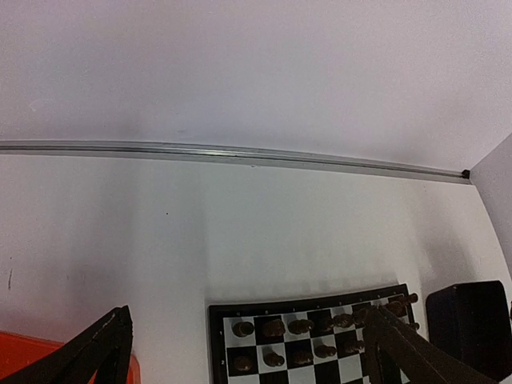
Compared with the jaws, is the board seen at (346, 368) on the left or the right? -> Going by the photo, right.
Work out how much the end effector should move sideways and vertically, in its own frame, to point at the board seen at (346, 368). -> Shift 11.3 cm right and 21.0 cm down.
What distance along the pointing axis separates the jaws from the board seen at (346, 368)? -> Something like 7.9 cm.
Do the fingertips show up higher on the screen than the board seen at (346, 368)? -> Yes.
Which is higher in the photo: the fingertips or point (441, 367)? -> In the photo, the fingertips appear higher than point (441, 367).
